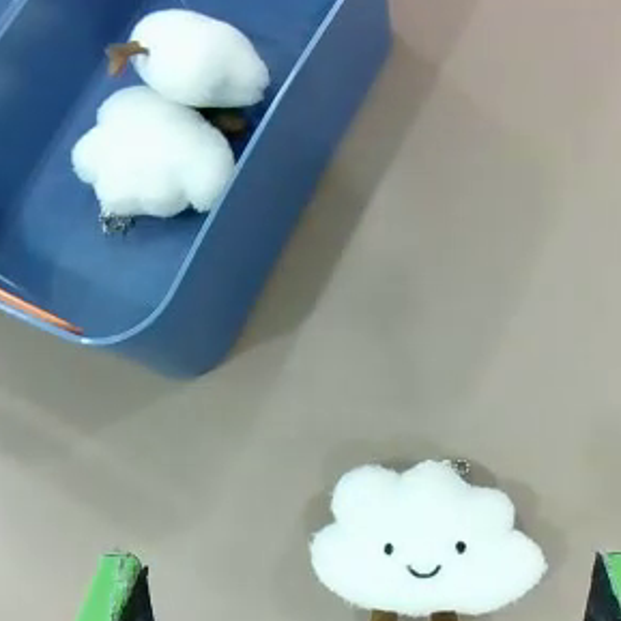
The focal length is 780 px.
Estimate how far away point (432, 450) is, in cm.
38.6
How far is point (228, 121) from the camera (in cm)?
43.7
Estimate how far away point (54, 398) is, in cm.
43.8
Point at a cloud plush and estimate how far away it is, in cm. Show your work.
Position in the image: (422, 542)
Edge pixels: (311, 542), (522, 534)
Size in pixels = √((522 − 311)² + (542 − 534)²) = 211 px
True size ≈ 9.6 cm
Depth = focal length × true size ÷ size in pixels = 780 × 9.6 ÷ 211 = 35.5 cm
